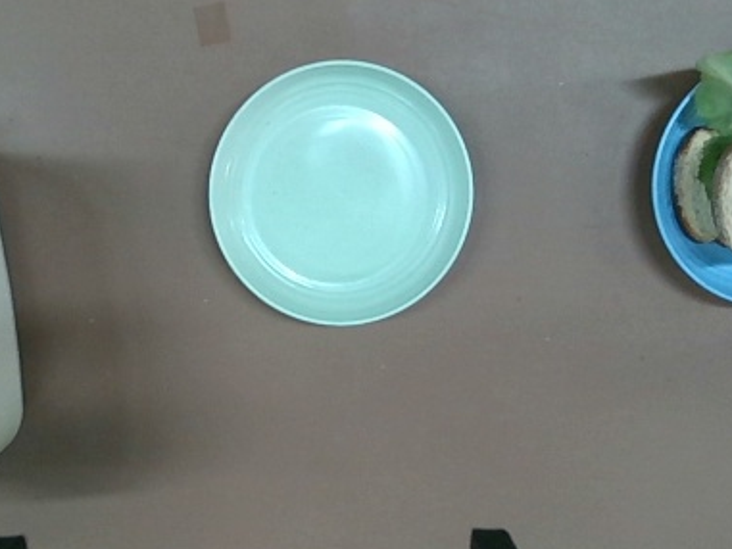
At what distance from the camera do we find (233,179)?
561mm

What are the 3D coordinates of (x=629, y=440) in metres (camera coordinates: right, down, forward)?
(0.218, 0.139, 0.642)

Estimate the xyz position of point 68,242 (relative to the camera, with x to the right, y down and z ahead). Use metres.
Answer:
(-0.236, -0.025, 0.572)

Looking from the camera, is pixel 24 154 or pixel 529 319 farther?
pixel 529 319

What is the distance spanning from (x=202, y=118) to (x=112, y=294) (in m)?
0.158

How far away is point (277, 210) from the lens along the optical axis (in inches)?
22.67

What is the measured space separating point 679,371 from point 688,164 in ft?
0.561

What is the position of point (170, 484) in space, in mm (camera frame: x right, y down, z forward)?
(-163, 175, 609)

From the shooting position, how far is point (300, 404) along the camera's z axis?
610mm

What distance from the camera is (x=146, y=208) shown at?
57.4 cm

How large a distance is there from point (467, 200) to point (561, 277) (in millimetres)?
105

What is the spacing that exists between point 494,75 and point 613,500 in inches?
14.46

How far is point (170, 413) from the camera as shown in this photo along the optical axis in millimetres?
600

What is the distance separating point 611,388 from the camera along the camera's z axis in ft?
2.079

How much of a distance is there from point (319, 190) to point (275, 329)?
4.60 inches

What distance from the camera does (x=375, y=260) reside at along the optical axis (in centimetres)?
59.0

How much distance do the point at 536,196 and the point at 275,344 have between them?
24.0 centimetres

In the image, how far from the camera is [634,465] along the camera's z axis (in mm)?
646

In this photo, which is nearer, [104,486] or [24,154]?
[24,154]

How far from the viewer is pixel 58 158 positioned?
0.562m
